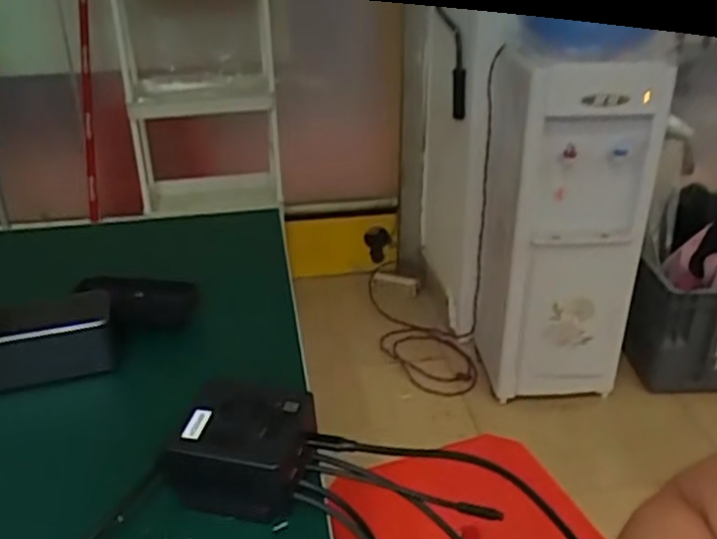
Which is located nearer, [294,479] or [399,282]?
[294,479]

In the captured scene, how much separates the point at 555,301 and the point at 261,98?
3.155ft

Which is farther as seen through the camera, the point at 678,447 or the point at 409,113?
the point at 409,113

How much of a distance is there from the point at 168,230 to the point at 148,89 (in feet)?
2.965

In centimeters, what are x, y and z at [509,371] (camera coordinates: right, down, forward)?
(37.9, 25.5, 179.5)

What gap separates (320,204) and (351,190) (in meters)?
0.129

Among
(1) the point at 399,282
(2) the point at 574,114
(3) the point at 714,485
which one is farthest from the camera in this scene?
(1) the point at 399,282

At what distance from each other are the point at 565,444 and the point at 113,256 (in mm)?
1254

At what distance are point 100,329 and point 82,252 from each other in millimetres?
542

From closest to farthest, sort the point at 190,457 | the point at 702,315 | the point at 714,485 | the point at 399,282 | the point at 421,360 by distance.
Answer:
the point at 714,485 → the point at 190,457 → the point at 702,315 → the point at 421,360 → the point at 399,282

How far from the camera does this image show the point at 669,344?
183.1 centimetres

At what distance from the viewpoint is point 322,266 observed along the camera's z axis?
2.911 meters

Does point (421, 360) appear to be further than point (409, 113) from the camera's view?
No

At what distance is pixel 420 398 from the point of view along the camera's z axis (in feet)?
6.096

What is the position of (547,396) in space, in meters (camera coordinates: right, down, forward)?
(0.489, 0.330, 1.854)

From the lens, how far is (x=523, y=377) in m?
1.800

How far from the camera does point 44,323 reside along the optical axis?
0.547m

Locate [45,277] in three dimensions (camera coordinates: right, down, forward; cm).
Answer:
(-45.6, 1.2, 104.2)

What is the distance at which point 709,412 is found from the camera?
74.58 inches

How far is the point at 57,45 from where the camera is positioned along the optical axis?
177.4cm

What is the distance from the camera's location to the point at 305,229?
2.564 meters

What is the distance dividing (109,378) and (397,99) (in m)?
2.094

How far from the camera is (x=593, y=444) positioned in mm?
1872
